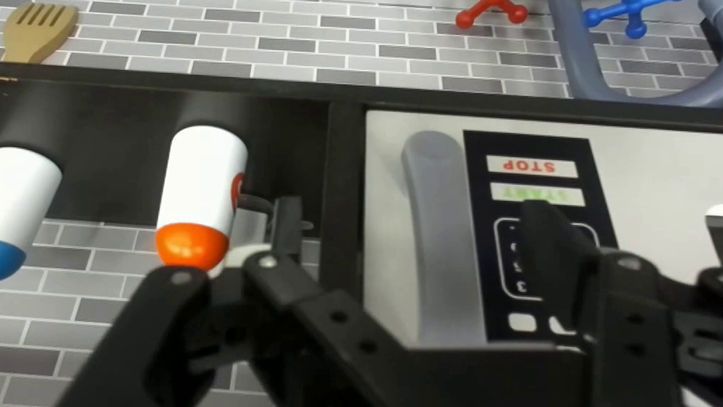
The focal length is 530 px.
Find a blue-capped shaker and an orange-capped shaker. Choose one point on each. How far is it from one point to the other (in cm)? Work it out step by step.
Blue-capped shaker: pixel (6, 214), depth ≈ 22.5 cm
Orange-capped shaker: pixel (200, 196), depth ≈ 20.6 cm
Offset in the image plane ≈ 8.7 cm
Depth offset = 22.5 - 20.6 = 1.9 cm
Straight-line distance = sqrt(offset in the image plane^2 + depth offset^2) = sqrt(8.7^2 + 1.9^2) = 8.9 cm
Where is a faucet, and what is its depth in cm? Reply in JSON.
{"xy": [577, 37], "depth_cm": 31.3}
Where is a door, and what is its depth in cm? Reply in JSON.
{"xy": [389, 226], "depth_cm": 18.0}
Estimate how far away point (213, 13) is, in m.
0.408
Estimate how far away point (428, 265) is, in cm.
15.4
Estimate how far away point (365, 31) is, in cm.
40.2
